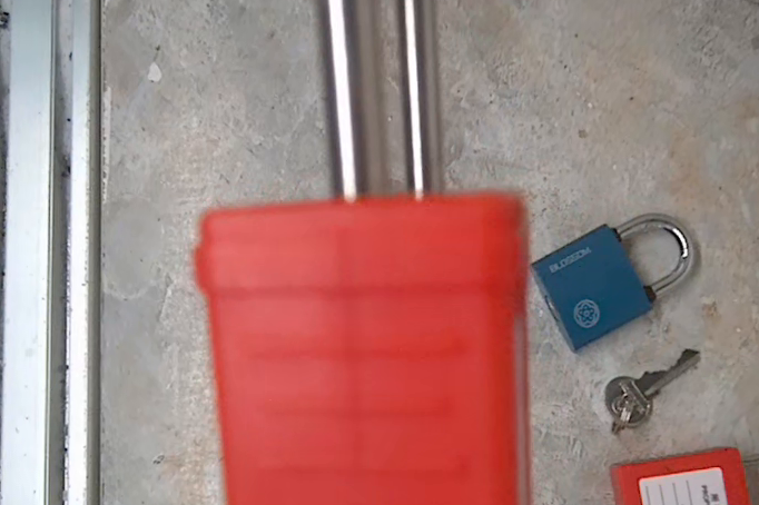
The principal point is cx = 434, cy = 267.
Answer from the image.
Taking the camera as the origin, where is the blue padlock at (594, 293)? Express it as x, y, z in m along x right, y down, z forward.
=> (0.075, -0.014, 0.297)
